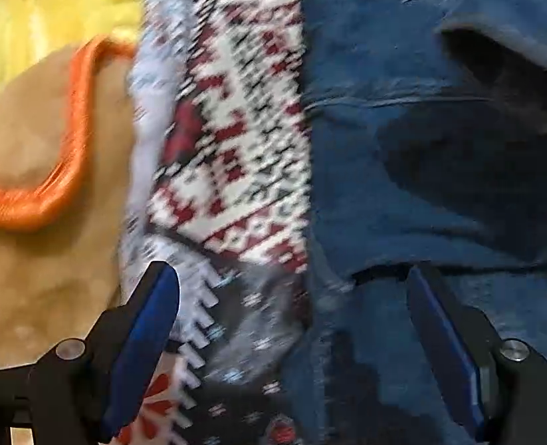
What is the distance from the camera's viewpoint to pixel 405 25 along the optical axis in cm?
22.4

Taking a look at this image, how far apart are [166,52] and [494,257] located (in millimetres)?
198

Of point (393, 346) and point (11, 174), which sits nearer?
point (11, 174)

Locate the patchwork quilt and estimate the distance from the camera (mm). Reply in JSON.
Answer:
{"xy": [240, 55], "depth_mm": 217}

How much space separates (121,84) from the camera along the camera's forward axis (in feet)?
0.59

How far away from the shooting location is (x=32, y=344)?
13.9 centimetres

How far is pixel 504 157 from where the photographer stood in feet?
0.61

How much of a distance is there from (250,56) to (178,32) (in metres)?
0.04

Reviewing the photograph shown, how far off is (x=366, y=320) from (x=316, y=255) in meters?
0.04

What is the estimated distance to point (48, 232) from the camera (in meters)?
0.14

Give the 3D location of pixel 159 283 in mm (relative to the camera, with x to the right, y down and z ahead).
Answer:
(-30, 17, 105)

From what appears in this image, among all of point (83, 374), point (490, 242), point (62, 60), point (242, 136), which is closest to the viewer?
point (83, 374)

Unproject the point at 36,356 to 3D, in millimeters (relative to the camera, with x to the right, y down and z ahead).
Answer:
(-97, 58, 142)

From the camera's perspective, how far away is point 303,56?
0.787ft

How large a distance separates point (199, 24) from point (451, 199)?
16.8 centimetres

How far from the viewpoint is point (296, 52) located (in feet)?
0.81

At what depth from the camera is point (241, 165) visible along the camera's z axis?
0.21m

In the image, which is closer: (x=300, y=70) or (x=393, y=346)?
(x=393, y=346)

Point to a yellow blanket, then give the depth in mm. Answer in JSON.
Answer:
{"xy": [40, 28], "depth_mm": 171}
